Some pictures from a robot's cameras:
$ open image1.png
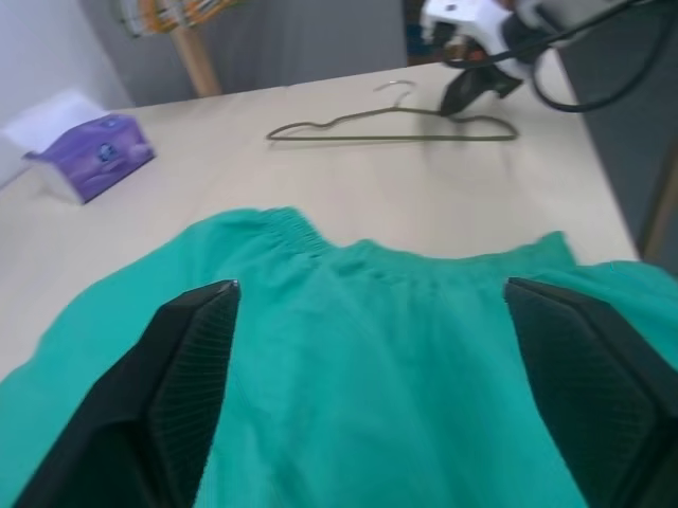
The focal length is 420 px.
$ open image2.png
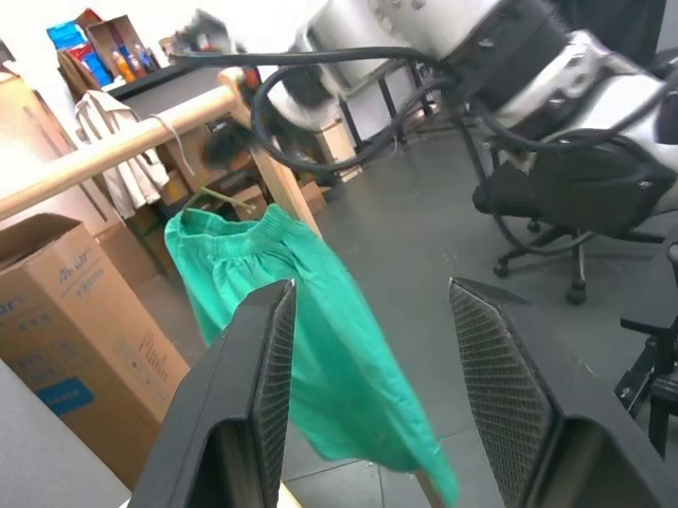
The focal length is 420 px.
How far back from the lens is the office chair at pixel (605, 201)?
Around 232 millimetres.
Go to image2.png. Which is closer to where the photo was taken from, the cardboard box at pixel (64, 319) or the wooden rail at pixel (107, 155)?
The wooden rail is in front.
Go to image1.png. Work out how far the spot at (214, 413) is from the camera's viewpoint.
I'd say 82 millimetres.
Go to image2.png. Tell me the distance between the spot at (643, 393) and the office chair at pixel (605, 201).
Roughly 854 millimetres in a straight line.
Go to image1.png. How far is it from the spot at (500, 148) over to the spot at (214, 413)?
I'd say 387 millimetres.
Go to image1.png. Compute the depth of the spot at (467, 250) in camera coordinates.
Looks like 310 millimetres.
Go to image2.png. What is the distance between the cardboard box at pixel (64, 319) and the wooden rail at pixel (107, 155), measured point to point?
That's roughly 710 millimetres.
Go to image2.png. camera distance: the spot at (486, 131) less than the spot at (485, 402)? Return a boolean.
False
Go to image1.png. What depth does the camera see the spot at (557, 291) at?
The depth is 87 millimetres.
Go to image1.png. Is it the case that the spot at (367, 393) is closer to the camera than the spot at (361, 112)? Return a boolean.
True
